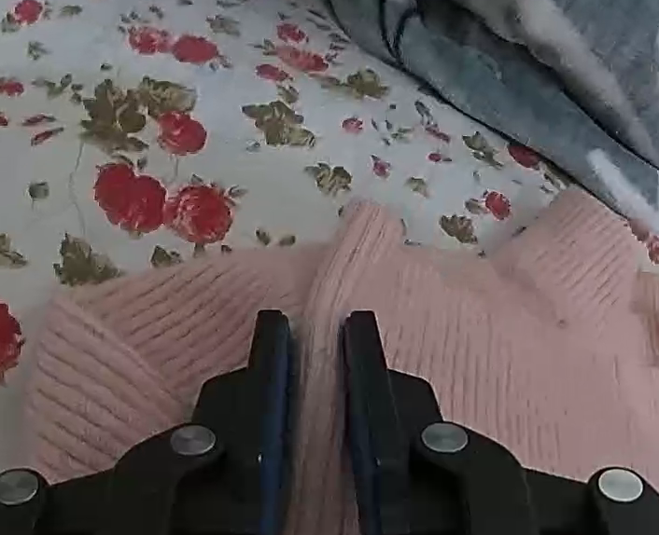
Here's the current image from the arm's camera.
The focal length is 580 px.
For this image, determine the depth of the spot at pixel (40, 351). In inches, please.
4.4 in.

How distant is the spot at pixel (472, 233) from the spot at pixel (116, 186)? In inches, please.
5.1 in.

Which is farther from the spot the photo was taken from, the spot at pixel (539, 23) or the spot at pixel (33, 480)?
The spot at pixel (539, 23).

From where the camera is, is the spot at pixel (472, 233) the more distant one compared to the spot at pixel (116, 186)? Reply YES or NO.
YES.

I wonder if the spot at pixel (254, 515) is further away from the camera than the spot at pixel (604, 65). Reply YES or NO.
NO.

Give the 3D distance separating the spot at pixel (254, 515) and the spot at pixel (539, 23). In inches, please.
8.7 in.

